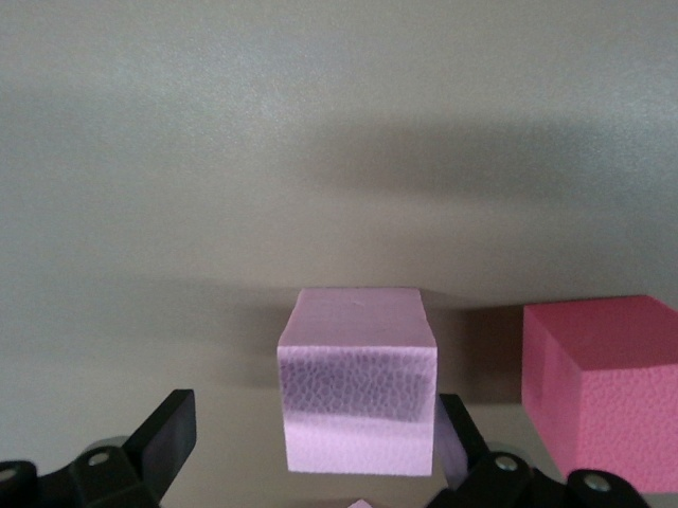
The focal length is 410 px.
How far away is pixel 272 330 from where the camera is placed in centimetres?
21.9

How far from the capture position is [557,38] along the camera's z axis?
17.0cm

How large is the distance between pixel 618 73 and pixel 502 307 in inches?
4.52

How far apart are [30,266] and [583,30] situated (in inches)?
11.30

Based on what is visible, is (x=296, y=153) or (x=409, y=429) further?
(x=296, y=153)

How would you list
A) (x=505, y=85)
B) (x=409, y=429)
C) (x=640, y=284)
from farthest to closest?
(x=640, y=284)
(x=505, y=85)
(x=409, y=429)

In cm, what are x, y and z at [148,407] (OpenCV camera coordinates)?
(-11.3, 8.8, 23.8)

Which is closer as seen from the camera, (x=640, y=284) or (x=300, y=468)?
(x=300, y=468)

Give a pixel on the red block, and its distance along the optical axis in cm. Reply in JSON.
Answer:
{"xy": [604, 386], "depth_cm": 15.3}

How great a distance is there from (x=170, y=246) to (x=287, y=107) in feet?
0.30

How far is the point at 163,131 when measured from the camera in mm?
191

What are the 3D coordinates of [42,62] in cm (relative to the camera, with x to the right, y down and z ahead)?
(-13.6, -8.9, 18.5)

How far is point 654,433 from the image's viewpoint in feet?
0.51

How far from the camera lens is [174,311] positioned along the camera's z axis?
0.22 meters

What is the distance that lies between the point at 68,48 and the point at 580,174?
0.780ft

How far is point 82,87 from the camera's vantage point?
0.615 feet

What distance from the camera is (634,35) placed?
168 mm

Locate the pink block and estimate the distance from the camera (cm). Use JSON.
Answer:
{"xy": [359, 382], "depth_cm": 15.1}

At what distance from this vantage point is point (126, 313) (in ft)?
0.72
